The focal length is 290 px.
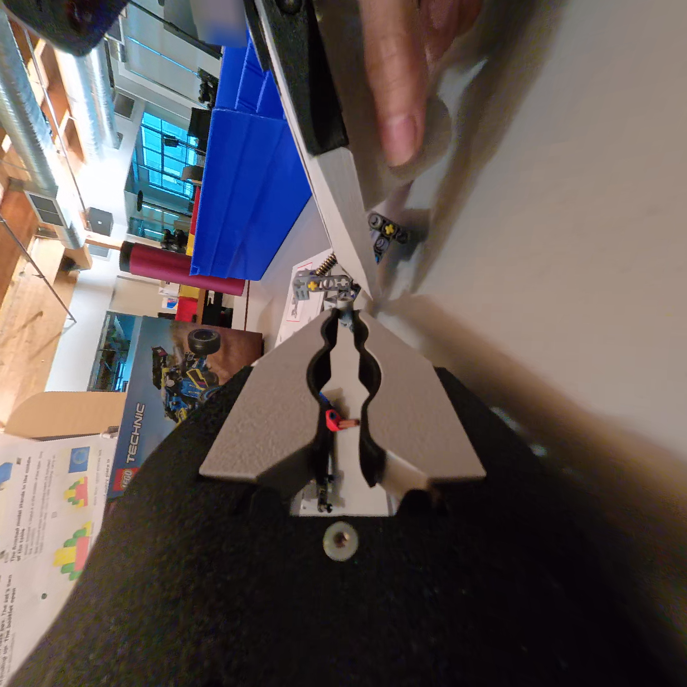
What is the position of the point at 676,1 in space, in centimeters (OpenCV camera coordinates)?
(8.7, -8.9, 7.5)

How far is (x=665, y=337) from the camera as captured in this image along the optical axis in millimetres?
69

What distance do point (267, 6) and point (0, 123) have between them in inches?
232.88

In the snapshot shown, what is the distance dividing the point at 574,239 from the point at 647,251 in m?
0.02

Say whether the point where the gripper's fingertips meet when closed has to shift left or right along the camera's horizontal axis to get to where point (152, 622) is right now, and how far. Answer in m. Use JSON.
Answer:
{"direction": "left", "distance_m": 0.027}

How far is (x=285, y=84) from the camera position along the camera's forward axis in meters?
0.09

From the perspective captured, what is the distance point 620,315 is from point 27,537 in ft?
1.97

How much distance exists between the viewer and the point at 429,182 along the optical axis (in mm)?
149

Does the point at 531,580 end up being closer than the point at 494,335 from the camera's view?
Yes

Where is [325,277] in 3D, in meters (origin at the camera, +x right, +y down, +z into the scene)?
(-0.009, -0.034, 0.148)

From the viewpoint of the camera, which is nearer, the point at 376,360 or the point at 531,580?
the point at 531,580

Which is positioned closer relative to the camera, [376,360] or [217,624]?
[217,624]

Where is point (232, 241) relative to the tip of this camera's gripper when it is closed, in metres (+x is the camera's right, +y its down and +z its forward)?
(-0.144, -0.117, 0.220)

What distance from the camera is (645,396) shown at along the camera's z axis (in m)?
0.07

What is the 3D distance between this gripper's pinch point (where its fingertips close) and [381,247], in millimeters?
41

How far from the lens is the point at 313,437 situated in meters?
0.07

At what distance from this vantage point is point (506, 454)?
6.9cm

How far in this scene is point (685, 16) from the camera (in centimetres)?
7.3

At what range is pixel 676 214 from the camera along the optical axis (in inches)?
2.75

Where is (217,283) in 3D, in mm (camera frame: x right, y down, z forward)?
(-258, -124, 592)

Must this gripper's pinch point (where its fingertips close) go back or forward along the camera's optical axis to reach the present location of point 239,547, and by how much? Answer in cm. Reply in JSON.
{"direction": "back", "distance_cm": 10.4}

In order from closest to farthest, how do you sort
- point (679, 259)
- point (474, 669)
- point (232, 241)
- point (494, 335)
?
1. point (474, 669)
2. point (679, 259)
3. point (494, 335)
4. point (232, 241)

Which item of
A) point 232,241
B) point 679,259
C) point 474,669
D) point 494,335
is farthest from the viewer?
point 232,241

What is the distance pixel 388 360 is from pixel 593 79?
0.11 metres

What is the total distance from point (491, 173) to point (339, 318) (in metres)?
0.09

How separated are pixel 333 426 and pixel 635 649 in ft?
0.49

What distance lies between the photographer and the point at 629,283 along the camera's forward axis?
7.6 centimetres
